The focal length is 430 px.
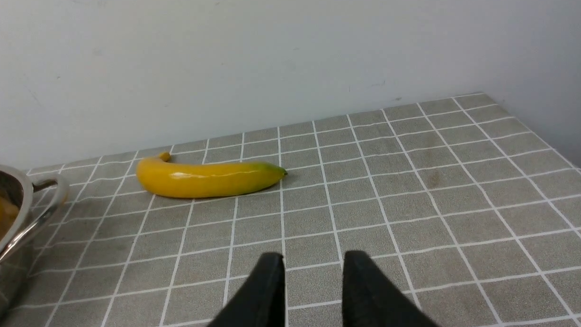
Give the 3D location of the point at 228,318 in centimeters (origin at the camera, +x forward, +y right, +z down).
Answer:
(8.2, -1.2, 3.0)

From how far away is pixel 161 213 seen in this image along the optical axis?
1.495 ft

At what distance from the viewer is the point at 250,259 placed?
373 mm

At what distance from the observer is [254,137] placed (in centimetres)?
57.3

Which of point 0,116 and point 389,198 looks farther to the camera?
point 0,116

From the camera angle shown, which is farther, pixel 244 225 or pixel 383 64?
pixel 383 64

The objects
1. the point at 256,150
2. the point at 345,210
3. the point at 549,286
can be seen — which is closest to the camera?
the point at 549,286

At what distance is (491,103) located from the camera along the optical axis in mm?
549

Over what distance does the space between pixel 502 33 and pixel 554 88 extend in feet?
0.39

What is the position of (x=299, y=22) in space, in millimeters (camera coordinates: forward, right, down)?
(516, 11, -167)

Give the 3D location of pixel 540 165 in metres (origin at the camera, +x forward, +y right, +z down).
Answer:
(0.422, 0.246, 0.002)

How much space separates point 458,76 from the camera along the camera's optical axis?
1.854 feet

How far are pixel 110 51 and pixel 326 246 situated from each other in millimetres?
360

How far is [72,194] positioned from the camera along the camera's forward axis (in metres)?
0.52

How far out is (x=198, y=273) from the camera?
14.57 inches

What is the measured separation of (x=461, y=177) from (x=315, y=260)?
176 mm

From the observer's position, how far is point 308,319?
12.19 inches

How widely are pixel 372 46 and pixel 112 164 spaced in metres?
0.37

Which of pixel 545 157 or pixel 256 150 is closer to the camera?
pixel 545 157

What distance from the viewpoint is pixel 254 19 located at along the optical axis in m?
0.51

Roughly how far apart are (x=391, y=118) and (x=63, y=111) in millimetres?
426

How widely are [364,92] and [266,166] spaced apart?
192 millimetres

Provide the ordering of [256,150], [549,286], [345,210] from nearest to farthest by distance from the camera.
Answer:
[549,286] → [345,210] → [256,150]
